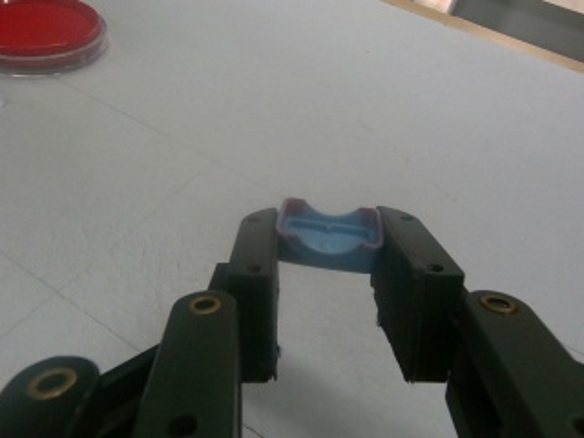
- the surface at (302,309) depth estimate: 151 mm.
- depth reading for the small blue cap at pixel (329,236): 83 mm.
- range to the surface at (499,241): 193 mm.
- depth to the red dish at pixel (28,31): 226 mm.
- the surface at (101,110) camera range: 210 mm.
